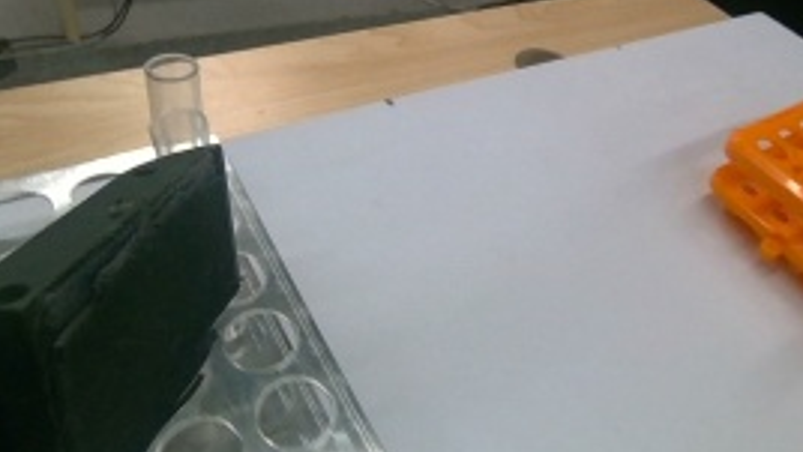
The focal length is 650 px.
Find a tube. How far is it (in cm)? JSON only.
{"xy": [172, 106], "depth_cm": 19.5}
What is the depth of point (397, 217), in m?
0.320
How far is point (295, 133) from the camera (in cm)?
34.8
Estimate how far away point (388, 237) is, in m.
0.307
